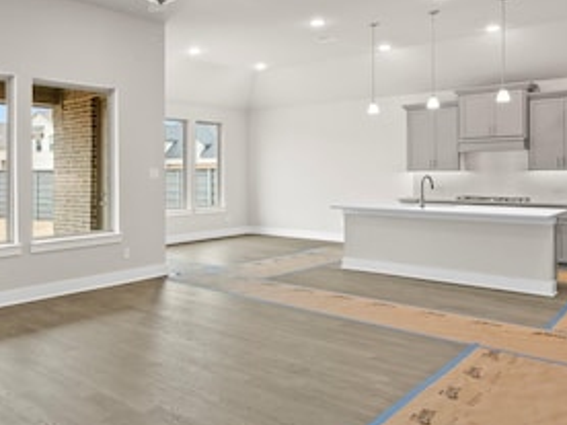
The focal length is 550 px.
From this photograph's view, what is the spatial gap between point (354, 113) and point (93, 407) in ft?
28.4

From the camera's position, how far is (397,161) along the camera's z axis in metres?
10.5

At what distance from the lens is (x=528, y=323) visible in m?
5.46

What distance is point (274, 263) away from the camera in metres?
8.19

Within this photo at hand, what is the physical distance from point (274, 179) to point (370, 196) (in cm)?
207

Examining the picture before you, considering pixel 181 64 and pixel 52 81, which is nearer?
pixel 52 81

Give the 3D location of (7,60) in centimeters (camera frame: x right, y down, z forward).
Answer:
(-278, -153, 502)

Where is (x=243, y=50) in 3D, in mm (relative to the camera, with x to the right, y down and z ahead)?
(-693, -2618, 8786)

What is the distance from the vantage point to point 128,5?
6021 mm

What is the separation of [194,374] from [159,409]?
1.88 feet

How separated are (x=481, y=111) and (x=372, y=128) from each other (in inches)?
77.9

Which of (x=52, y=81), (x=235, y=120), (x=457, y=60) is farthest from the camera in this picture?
(x=235, y=120)

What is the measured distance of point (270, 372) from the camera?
385 cm

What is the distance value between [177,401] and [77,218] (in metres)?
3.59

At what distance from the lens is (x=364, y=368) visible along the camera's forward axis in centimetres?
407

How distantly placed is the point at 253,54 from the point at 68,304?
5504 mm

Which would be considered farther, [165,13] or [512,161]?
[512,161]

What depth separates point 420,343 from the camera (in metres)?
4.69

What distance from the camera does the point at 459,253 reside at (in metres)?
7.10

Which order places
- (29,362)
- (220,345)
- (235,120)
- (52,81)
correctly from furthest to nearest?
(235,120) > (52,81) > (220,345) > (29,362)

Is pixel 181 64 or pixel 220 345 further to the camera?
pixel 181 64

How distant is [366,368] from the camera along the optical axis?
407 centimetres

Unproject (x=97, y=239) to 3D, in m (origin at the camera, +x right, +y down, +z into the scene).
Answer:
(-2.14, 0.31, 6.06)
